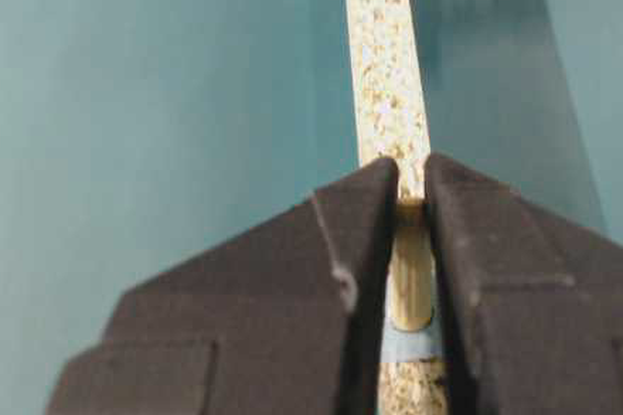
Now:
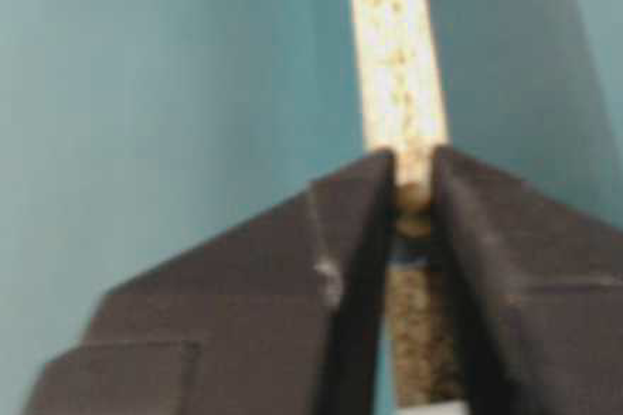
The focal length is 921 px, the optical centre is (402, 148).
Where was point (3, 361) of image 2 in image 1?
out of view
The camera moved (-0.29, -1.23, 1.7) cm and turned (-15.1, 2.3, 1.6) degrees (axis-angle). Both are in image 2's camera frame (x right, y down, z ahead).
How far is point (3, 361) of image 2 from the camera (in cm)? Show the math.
Same point in image 1: out of view, so can't triangulate
Estimated depth ≈ 21.6 cm
